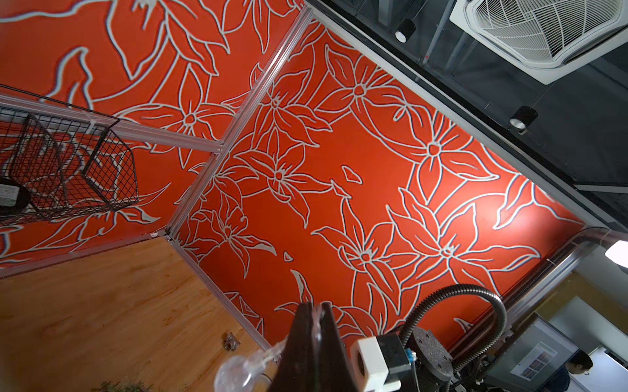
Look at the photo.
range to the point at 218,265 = 0.893 m
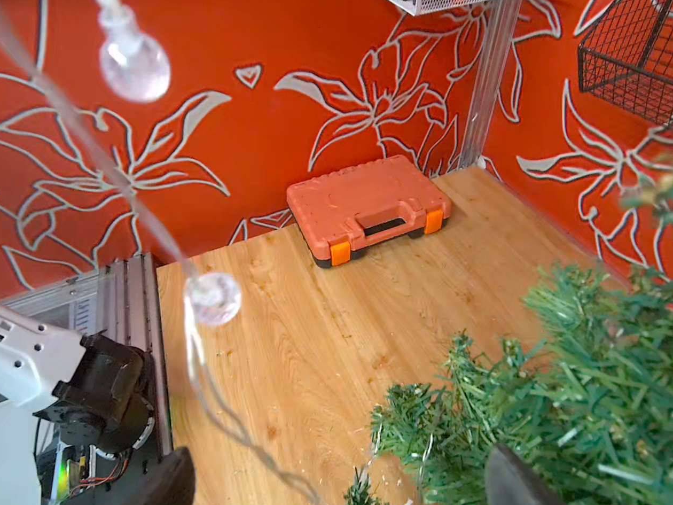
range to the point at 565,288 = 0.154 m
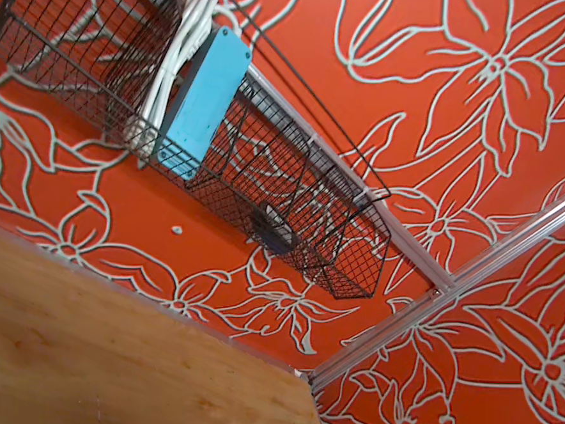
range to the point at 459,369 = 0.916 m
